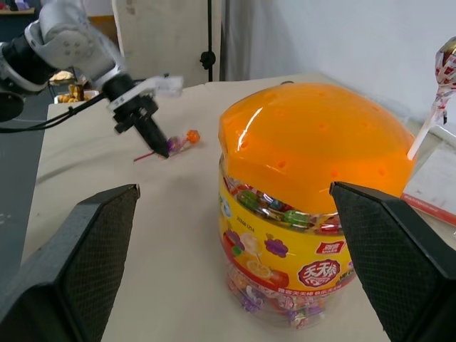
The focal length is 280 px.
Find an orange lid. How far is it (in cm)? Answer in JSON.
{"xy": [293, 139], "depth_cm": 17.4}
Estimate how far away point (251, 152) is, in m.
0.182
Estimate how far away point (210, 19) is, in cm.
107.4
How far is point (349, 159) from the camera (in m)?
0.162
